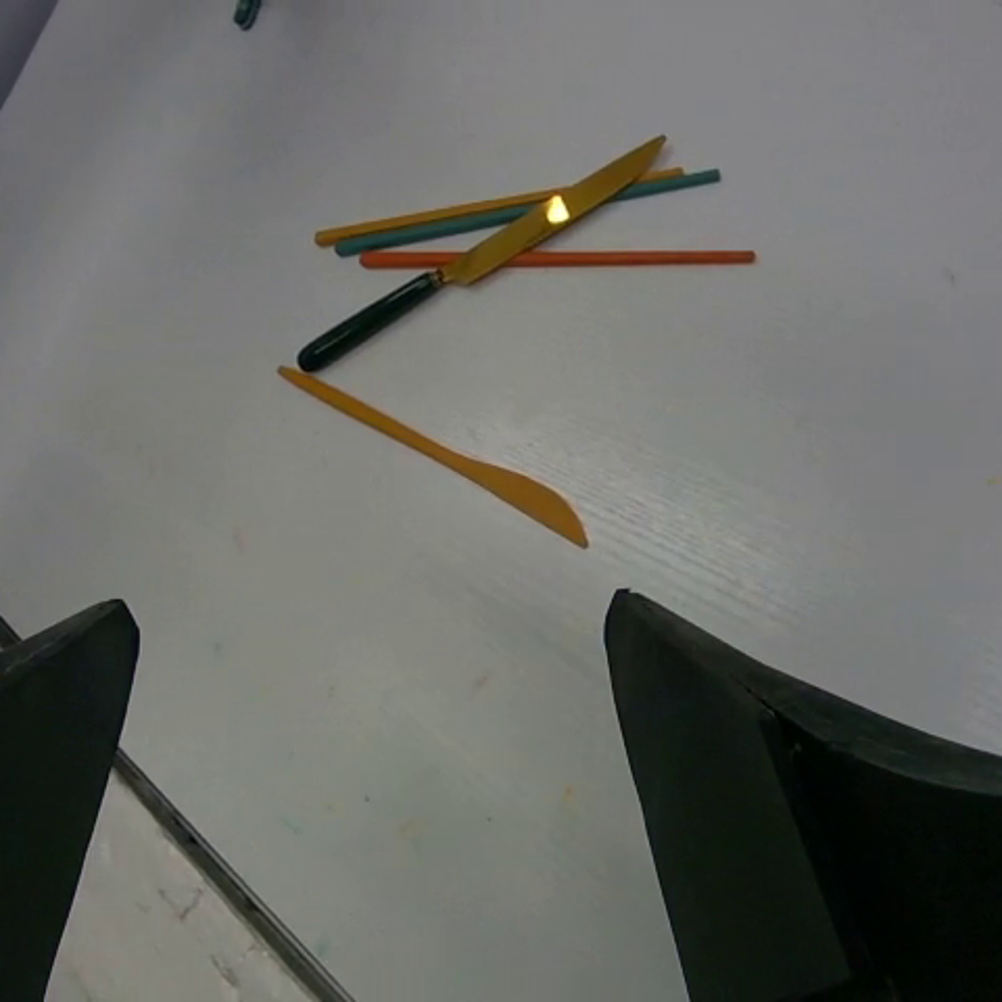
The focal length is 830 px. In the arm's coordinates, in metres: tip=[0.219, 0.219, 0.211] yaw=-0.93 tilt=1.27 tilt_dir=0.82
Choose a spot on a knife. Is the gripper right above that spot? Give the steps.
Knife: at (550, 218)
Where the gripper would land: (640, 711)
Gap right in the picture ≈ -0.012 m
Gap up in the picture ≈ 0.211 m
Picture right, in the arm's axes = (cos(yaw), sin(yaw)) = (cos(-0.93), sin(-0.93)) = (0.598, -0.802)
Picture up, in the arm's axes = (-sin(yaw), cos(yaw)) = (0.802, 0.598)
Move = gap right × picture right + gap up × picture up = -0.012 × (0.598, -0.802) + 0.211 × (0.802, 0.598) = (0.162, 0.136) m
Target = tip + move = (0.219, 0.219) + (0.162, 0.136) = (0.381, 0.355) m
Distance to move = √(0.162² + 0.136²) = 0.212 m
Lined up (within 0.02 m)? 0.212 ≥ 0.02, so no
